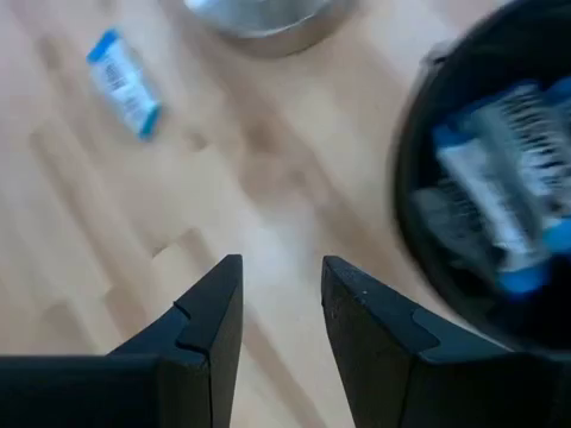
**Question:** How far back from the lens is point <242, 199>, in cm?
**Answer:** Around 28.3 centimeters.

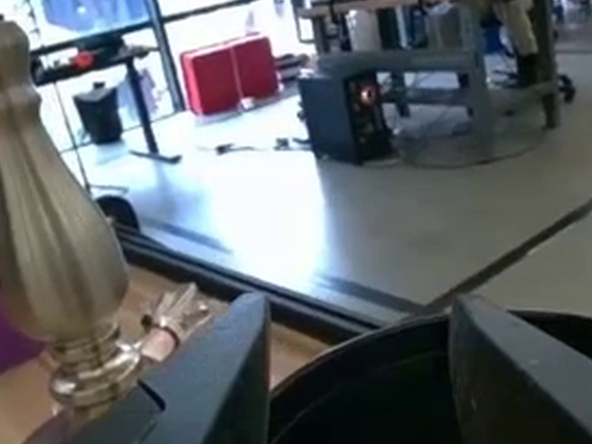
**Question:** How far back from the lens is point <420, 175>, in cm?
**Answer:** Around 344.3 centimeters.

